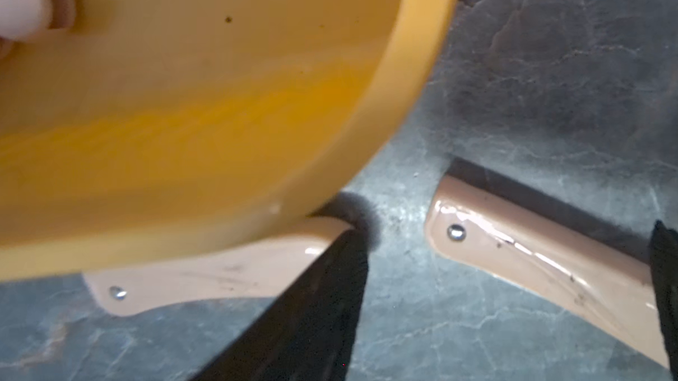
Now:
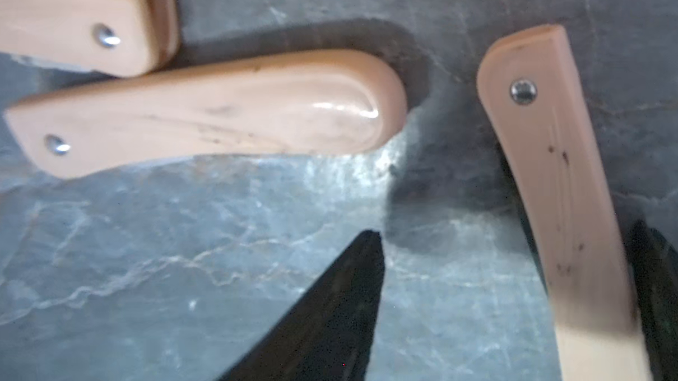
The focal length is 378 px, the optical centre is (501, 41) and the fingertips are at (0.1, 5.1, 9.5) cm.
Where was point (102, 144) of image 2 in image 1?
[150, 292]
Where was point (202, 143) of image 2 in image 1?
[221, 290]
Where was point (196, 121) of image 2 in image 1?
[217, 276]
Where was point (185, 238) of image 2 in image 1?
[207, 354]
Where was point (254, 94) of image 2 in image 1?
[257, 256]
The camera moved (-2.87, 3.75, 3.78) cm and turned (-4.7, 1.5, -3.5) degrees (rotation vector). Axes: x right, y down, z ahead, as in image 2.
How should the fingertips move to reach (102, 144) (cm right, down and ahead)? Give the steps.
Same point in image 1: (150, 292)
Lens distortion: small, but non-square pixels can throw off triangulation
Depth ≈ 9.3 cm
Right of the camera = (x − centre x) × depth ÷ focal length = (102 − 501) × 9.3 ÷ 378 = -9.8 cm
Down from the camera = (y − centre y) × depth ÷ focal length = (144 − 41) × 9.3 ÷ 378 = 2.5 cm
Offset = (right, down, depth) − fingertips = (-9.8, 2.5, 9.3) − (0.1, 5.1, 9.5) = (-9.9, -2.6, -0.2) cm
Would closing now pinch that exact spot? no
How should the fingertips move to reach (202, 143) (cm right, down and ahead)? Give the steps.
Same point in image 1: (221, 290)
Lens distortion: small, but non-square pixels can throw off triangulation
Depth ≈ 8.9 cm
Right of the camera ≈ -7.1 cm
Down from the camera ≈ 2.2 cm
Offset = (right, down, depth) − fingertips = (-7.1, 2.2, 8.9) − (0.1, 5.1, 9.5) = (-7.2, -2.9, -0.6) cm
Would closing now pinch that exact spot? no
